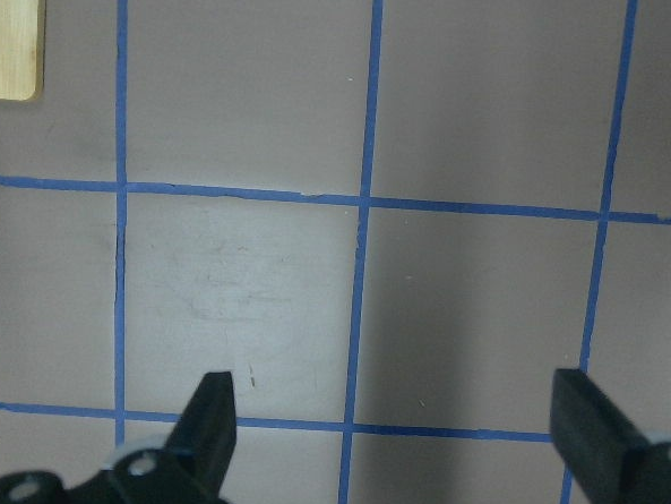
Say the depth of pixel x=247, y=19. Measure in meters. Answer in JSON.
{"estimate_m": 0.514}
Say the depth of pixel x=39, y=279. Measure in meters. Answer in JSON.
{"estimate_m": 0.538}
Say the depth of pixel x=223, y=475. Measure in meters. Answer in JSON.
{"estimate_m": 0.125}
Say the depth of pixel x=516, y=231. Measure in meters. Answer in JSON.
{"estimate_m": 0.526}
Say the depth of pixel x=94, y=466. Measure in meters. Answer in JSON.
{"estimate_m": 0.552}
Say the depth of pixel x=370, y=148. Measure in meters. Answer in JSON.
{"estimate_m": 0.522}
